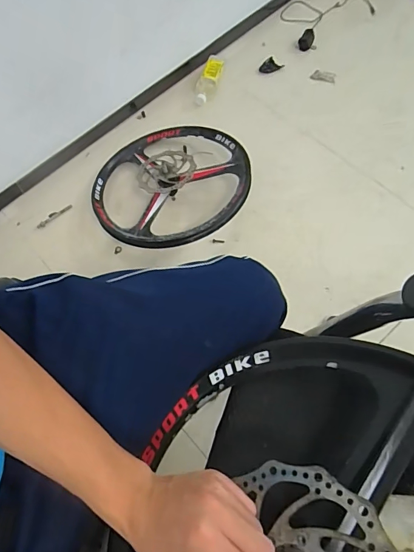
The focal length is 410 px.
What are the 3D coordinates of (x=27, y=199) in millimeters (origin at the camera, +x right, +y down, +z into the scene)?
(-510, -217, 1084)

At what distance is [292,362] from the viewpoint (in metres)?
0.459

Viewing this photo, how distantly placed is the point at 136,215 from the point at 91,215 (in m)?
0.140

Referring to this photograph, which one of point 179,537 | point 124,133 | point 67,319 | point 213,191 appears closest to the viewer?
point 179,537

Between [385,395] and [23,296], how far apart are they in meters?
0.381

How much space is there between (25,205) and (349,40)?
1145mm

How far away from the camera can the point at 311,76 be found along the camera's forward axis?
1320 millimetres

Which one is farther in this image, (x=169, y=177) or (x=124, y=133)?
(x=124, y=133)

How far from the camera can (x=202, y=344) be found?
0.447 metres

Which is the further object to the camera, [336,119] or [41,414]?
[336,119]

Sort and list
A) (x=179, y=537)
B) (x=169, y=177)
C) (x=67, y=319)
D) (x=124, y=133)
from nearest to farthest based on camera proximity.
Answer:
(x=179, y=537)
(x=67, y=319)
(x=169, y=177)
(x=124, y=133)

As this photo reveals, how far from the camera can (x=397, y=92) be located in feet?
4.256

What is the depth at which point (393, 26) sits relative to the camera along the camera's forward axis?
140.4 cm

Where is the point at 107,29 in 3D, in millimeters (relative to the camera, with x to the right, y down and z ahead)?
(-228, -553, 881)

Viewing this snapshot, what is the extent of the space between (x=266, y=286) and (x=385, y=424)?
187mm

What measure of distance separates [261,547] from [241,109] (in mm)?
1217

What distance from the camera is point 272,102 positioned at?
4.275 feet

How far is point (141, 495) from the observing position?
12.95 inches

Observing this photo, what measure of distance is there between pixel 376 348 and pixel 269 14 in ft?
4.754

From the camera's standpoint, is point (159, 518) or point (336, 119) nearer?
point (159, 518)

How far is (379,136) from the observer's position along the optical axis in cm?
123.9

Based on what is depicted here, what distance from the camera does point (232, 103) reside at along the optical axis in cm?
129.1

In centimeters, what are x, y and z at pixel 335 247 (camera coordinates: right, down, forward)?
(30.1, -7.0, 104.1)
